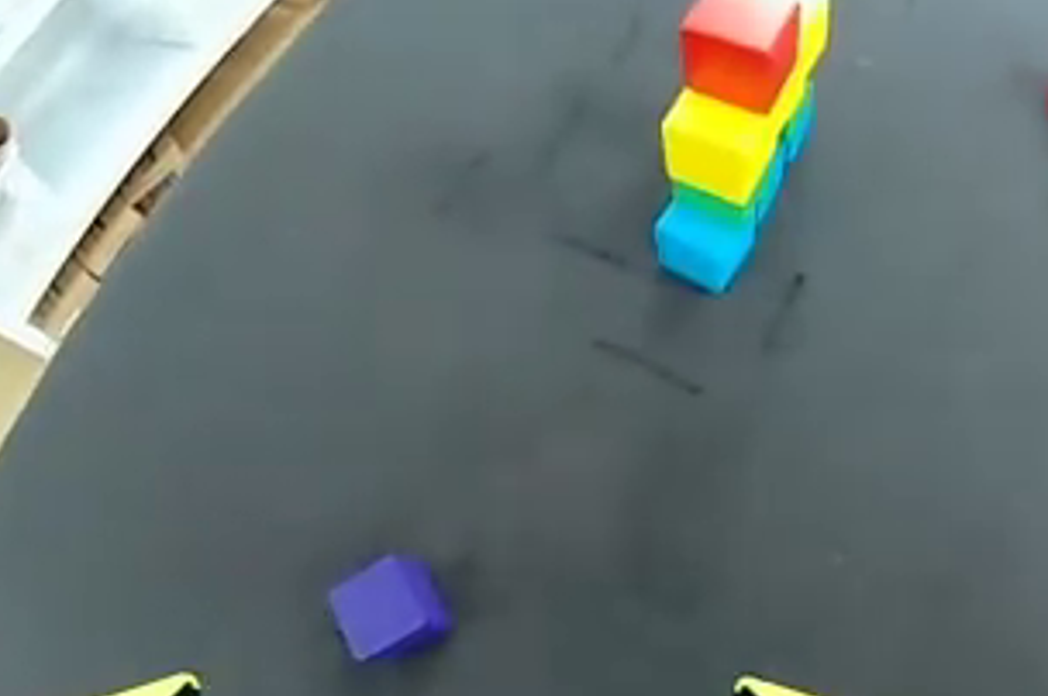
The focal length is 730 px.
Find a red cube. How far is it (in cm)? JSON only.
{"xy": [742, 29], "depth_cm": 17.9}
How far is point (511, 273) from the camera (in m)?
0.315
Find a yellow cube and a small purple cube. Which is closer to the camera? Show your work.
Yellow cube: pixel (718, 149), depth: about 20.6 cm
Small purple cube: pixel (387, 608), depth: about 25.5 cm
Comparison: 20.6 < 25.5
Closer to the camera: yellow cube
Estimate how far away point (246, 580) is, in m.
0.311
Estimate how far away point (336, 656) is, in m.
0.288
